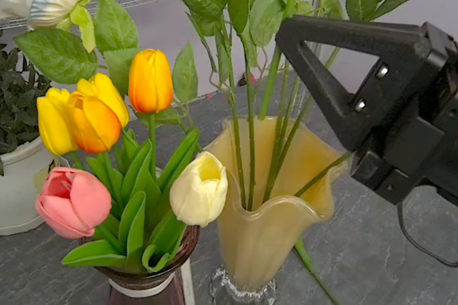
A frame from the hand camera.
Could you tell me the width of the pale tulip located at (199,188) (centimetres)? 4.0 centimetres
The yellow vase or the pale tulip located at (199,188), farther from camera? The yellow vase
